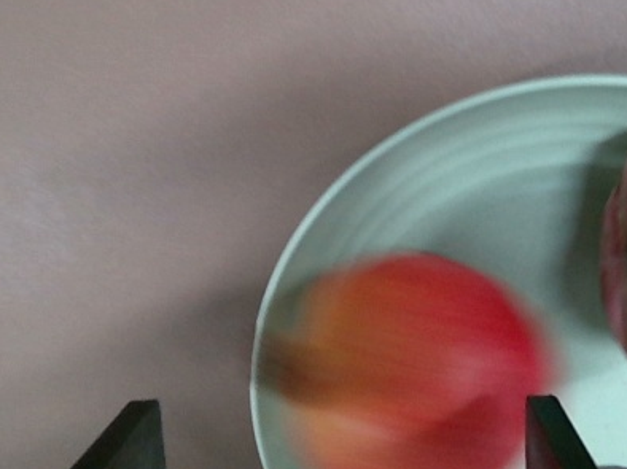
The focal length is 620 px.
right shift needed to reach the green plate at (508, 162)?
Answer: yes
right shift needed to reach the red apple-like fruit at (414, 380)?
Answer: yes
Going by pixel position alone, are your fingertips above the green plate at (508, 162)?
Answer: no
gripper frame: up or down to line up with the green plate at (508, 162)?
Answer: up
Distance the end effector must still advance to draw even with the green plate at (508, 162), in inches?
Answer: 2.1 in
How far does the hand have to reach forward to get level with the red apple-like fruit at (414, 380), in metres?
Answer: 0.012 m
